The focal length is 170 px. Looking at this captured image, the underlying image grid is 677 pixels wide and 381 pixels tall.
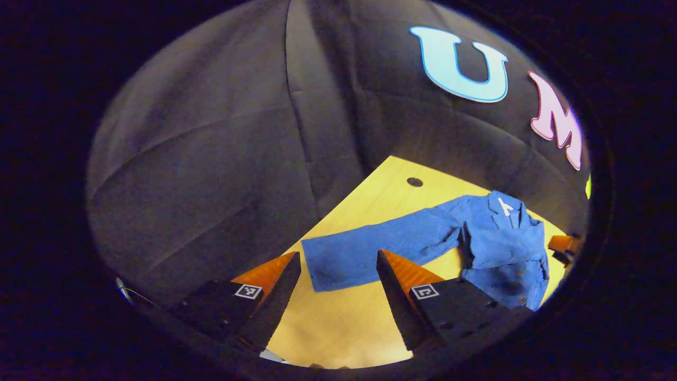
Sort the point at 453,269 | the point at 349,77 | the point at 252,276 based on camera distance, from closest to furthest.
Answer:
1. the point at 252,276
2. the point at 453,269
3. the point at 349,77

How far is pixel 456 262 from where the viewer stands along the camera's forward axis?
268 millimetres

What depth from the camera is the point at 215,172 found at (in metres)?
0.455

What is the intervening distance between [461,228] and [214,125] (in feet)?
2.562

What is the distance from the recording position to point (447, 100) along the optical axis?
14.44 inches

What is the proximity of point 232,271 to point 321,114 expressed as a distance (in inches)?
34.90

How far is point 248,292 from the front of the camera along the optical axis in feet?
0.225

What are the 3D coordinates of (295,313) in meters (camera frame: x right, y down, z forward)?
(-0.071, 0.220, 0.212)

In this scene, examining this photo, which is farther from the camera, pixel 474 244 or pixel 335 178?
pixel 335 178

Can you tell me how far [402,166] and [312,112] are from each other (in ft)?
1.370

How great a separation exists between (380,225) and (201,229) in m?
0.607

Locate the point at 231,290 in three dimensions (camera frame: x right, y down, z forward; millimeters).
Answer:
(-60, 60, 67)

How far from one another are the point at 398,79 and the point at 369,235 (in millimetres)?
558

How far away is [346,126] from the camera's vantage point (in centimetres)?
66.3

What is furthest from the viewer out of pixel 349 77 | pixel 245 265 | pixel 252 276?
pixel 245 265

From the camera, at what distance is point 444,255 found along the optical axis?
28.8 cm

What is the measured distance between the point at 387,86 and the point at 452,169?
16.40 inches

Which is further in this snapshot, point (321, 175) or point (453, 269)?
point (321, 175)

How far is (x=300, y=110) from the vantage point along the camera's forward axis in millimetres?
570

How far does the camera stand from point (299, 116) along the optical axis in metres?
0.583

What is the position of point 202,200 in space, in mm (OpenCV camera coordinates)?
(-467, 15, 442)

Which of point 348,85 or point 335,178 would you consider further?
point 335,178

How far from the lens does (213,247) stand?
0.512 metres
